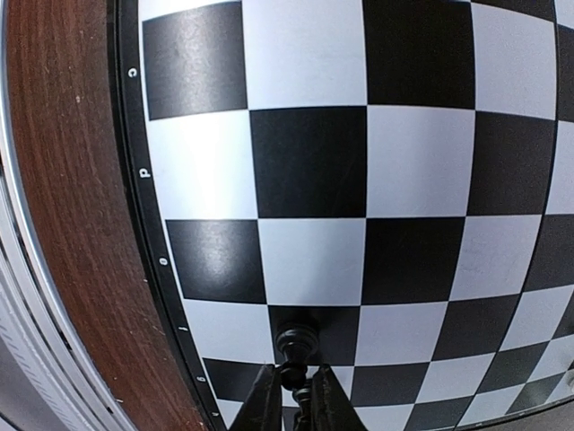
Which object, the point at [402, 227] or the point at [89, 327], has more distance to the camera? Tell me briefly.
The point at [89, 327] is farther.
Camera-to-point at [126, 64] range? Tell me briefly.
Somewhere near 76 millimetres.
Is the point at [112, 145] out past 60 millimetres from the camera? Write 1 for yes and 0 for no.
1
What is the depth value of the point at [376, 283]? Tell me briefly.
Somewhere near 93 millimetres.
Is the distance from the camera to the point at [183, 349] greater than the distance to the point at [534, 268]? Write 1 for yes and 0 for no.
1
